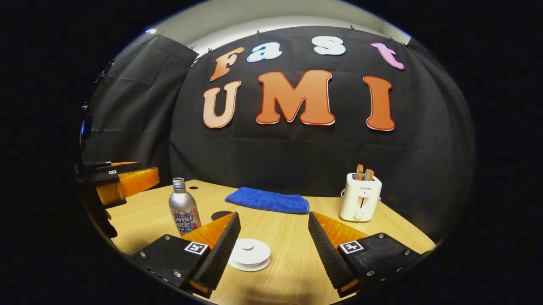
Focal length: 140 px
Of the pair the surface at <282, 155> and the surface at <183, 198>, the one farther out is the surface at <282, 155>.
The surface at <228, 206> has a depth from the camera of 48.2 cm.
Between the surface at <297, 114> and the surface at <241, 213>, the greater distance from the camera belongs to the surface at <297, 114>.
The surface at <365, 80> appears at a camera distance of 41.2 cm.
